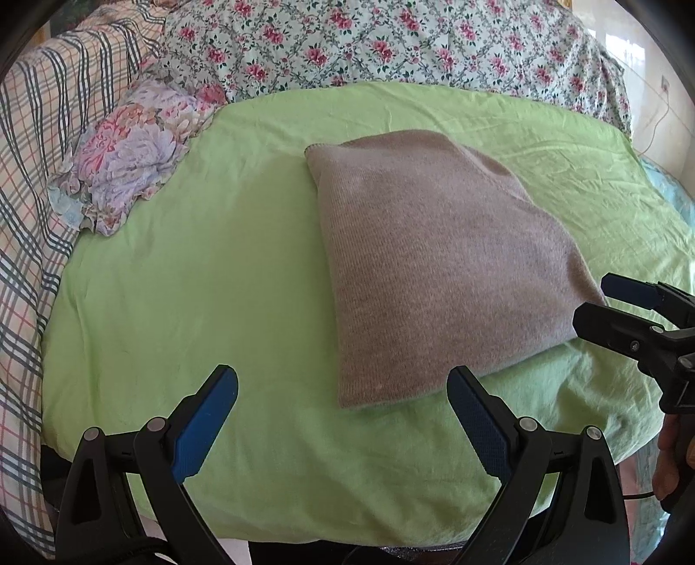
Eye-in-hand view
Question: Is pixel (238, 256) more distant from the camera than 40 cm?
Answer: no

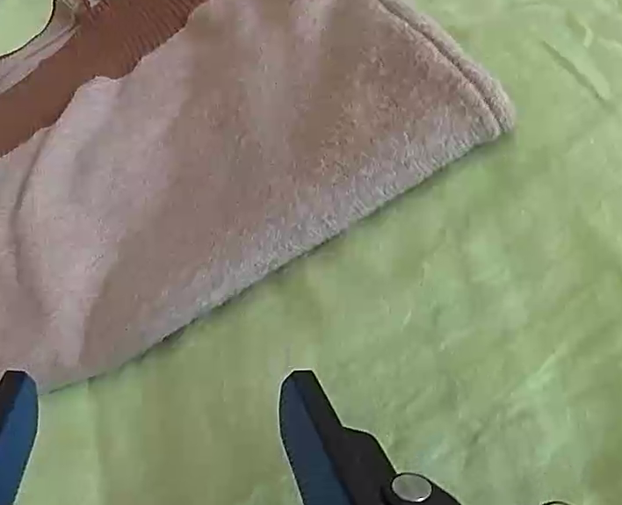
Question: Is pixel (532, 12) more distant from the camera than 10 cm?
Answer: yes

